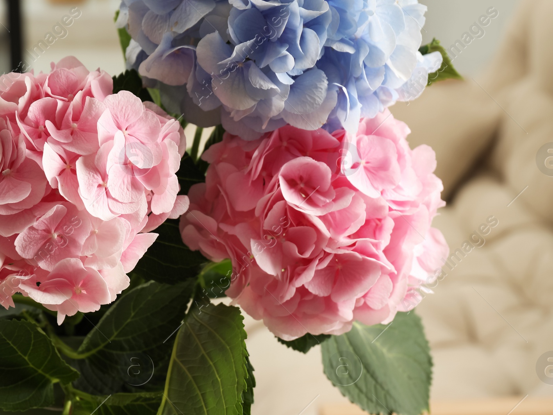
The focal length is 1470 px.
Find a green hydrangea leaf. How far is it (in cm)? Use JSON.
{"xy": [193, 412], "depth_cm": 92.3}
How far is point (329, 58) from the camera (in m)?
0.886
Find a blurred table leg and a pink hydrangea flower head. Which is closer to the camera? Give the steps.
Blurred table leg: at (14, 15), depth ≈ 478.3 cm
Pink hydrangea flower head: at (321, 224), depth ≈ 88.5 cm
Compare the depths: 88.5 < 478.3
Closer to the camera: pink hydrangea flower head
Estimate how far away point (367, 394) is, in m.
1.022
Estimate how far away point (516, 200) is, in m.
2.604
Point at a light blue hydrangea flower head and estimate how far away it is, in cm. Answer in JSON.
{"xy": [269, 8], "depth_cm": 87.1}
